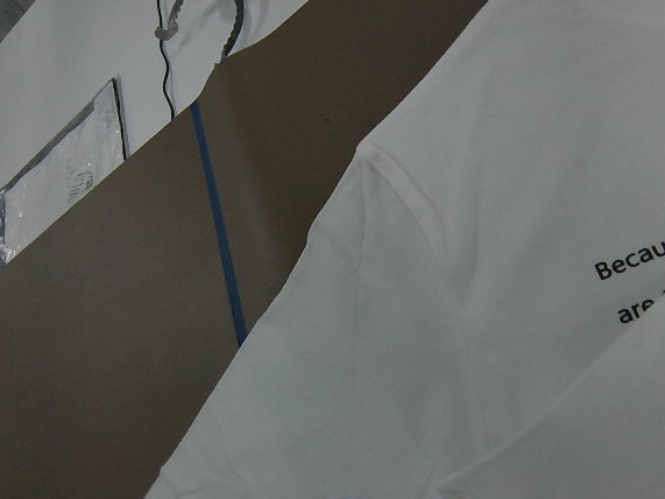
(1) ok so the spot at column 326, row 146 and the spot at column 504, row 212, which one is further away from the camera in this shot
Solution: the spot at column 326, row 146
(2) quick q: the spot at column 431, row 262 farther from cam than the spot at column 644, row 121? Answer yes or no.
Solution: yes
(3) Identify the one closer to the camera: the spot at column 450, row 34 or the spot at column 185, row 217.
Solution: the spot at column 450, row 34
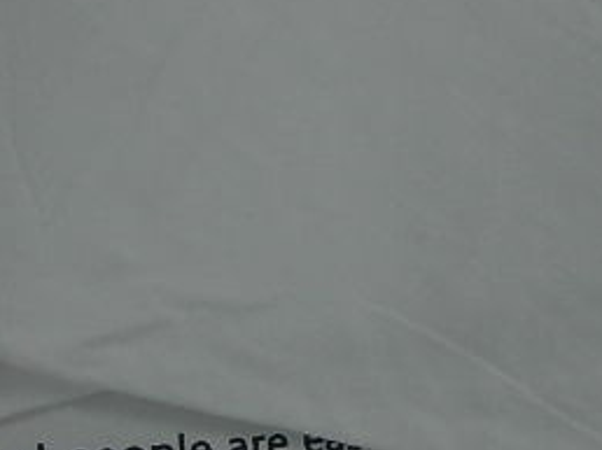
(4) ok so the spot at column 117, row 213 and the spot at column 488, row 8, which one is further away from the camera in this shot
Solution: the spot at column 488, row 8
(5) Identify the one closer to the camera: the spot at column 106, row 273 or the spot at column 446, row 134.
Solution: the spot at column 106, row 273
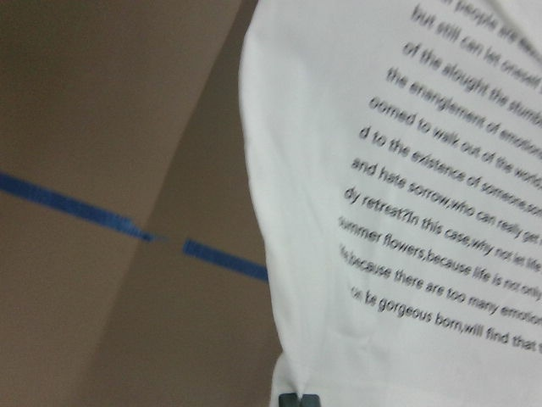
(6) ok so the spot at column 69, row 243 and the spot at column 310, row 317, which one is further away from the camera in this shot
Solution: the spot at column 69, row 243
